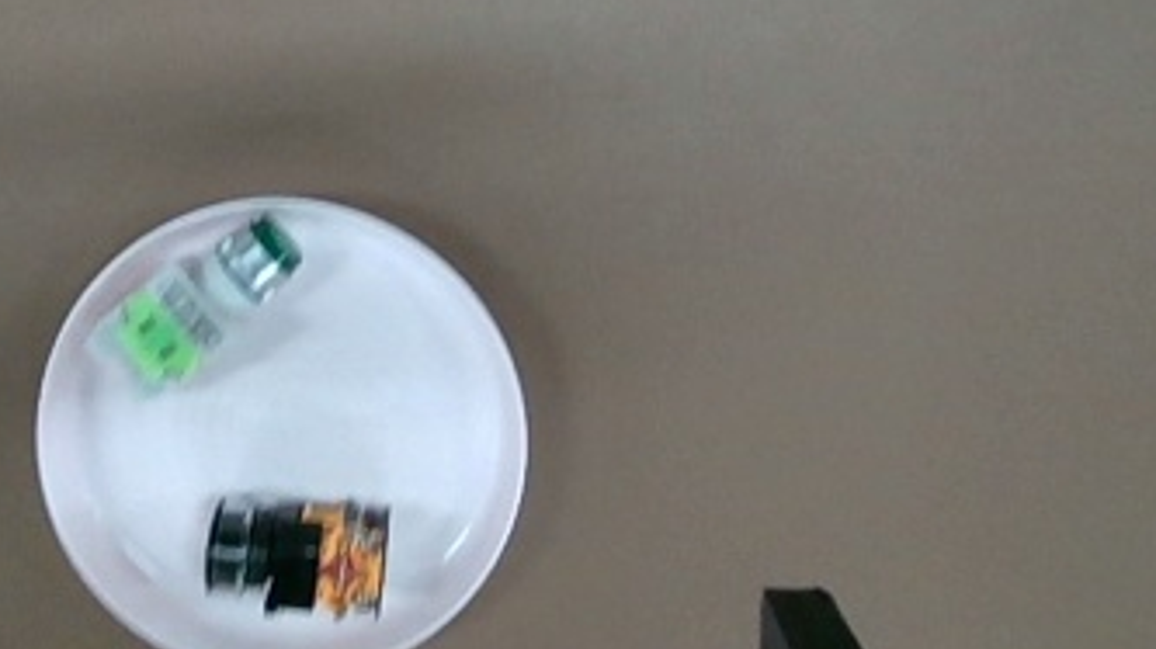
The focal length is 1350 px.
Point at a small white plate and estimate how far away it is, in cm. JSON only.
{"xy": [362, 386], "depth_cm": 51.5}
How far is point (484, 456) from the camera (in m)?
0.514
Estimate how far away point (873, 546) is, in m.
0.517
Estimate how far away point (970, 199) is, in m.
0.505
